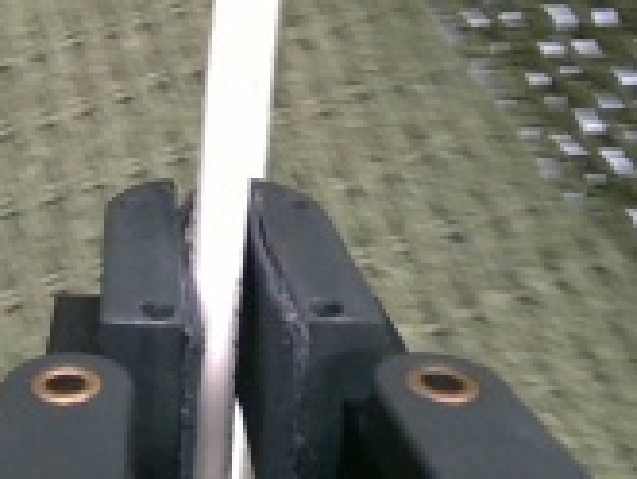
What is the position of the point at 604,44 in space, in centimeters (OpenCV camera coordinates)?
(7.1, -5.0, 23.5)

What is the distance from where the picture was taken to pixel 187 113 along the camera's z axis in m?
0.25

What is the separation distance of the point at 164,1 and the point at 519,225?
0.13 meters

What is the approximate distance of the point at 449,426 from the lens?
70mm

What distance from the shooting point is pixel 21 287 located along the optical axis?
21.2cm

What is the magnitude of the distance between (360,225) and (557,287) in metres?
0.05

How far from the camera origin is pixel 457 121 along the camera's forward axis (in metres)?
0.27

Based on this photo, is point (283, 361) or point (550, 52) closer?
point (283, 361)

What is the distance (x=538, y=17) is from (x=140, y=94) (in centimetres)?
11.5

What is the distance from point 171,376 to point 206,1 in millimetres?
213

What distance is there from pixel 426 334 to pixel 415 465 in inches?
6.54

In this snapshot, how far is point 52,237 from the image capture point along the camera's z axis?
0.22 metres

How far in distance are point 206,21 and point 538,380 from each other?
142mm

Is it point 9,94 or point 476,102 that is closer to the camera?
point 9,94

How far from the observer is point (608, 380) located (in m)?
0.23

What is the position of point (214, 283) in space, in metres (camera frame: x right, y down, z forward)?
(-0.012, 0.005, 0.091)

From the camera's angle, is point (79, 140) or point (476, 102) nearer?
point (79, 140)

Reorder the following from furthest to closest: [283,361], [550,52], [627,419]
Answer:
[550,52] → [627,419] → [283,361]

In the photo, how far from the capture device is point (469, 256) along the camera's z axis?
24.5cm

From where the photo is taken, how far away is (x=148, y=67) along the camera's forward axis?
25.3 centimetres

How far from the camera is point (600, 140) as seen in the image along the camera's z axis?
248 millimetres

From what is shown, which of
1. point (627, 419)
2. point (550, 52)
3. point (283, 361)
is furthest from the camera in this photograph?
point (550, 52)

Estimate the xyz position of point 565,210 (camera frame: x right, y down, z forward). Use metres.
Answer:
(0.067, -0.009, 0.258)
